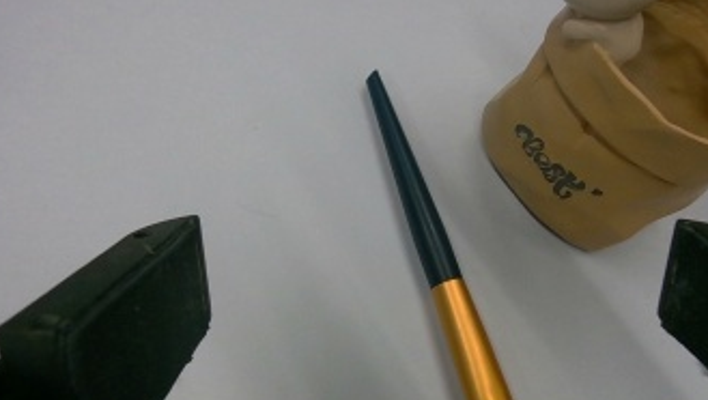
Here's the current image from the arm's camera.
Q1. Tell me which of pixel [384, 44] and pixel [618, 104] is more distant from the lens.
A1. pixel [384, 44]

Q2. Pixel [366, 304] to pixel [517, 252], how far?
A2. 64 mm

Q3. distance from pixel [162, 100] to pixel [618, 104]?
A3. 176 mm

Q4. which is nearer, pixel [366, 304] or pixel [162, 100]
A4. pixel [366, 304]

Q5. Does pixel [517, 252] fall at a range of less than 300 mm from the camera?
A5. yes

